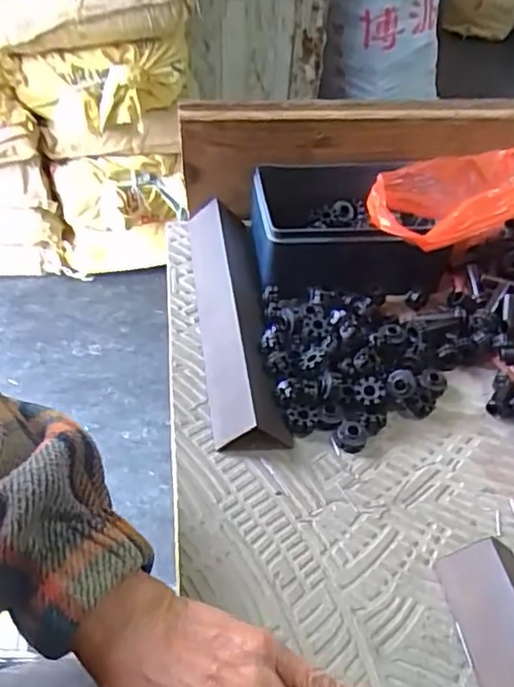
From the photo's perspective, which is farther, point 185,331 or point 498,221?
point 185,331

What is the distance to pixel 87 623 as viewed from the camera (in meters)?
0.28

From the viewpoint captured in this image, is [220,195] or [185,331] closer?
[185,331]

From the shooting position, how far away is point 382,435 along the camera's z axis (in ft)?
1.34

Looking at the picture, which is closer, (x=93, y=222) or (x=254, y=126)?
(x=254, y=126)

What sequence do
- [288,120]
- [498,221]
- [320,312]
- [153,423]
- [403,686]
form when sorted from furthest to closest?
[153,423] > [288,120] > [320,312] > [498,221] > [403,686]

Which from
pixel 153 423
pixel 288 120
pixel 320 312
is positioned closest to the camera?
pixel 320 312

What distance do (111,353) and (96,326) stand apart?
0.12m

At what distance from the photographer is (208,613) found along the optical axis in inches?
11.67

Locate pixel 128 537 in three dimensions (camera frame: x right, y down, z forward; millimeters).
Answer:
(-64, 96, 300)

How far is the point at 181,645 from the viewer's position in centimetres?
27.4

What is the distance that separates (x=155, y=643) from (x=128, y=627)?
0.049 ft

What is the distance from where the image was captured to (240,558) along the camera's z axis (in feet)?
1.11

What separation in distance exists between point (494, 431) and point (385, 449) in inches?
3.11

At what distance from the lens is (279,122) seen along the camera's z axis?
20.46 inches

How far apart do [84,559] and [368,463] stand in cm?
18.9

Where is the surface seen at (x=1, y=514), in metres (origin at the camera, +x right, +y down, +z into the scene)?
(-0.115, 0.077, 0.274)

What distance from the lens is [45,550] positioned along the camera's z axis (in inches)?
11.31

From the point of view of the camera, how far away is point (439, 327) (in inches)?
18.16

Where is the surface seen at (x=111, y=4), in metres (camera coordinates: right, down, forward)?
(-0.330, -0.761, 1.505)

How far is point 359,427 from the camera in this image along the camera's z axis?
39.9 centimetres

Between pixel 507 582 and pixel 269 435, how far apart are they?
15.7 centimetres

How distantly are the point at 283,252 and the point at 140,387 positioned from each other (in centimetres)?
109.7
